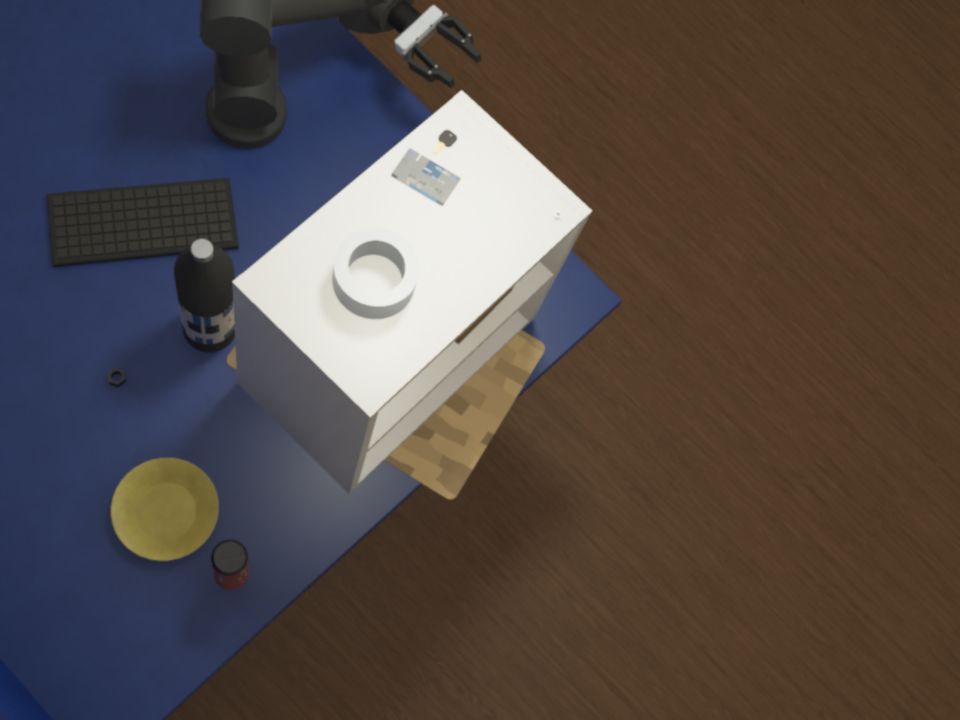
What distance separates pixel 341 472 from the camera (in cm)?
199.6

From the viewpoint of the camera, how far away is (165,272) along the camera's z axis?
84.15 inches

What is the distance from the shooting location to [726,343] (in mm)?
3128

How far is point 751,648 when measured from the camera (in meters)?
2.879

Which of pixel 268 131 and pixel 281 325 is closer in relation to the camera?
pixel 281 325

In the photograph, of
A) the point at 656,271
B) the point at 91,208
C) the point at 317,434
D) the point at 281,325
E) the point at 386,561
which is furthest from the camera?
the point at 656,271

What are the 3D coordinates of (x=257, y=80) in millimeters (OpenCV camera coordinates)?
(-363, -456, 2097)

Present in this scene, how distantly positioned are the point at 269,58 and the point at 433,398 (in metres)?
0.630

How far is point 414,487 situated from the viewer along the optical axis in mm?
2081

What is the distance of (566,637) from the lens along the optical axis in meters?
2.821

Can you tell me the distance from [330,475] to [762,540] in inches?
50.91

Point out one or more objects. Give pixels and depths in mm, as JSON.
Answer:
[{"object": "card", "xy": [425, 177], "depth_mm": 1802}, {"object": "key", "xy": [445, 140], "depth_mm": 1825}]

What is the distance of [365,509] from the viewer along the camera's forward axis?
205.6cm

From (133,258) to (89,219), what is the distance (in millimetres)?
98

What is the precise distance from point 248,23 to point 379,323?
53.0 centimetres

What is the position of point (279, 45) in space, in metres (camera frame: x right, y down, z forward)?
(-0.362, -0.567, 2.319)

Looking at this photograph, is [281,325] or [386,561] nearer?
[281,325]

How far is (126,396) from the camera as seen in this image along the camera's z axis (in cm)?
205.6
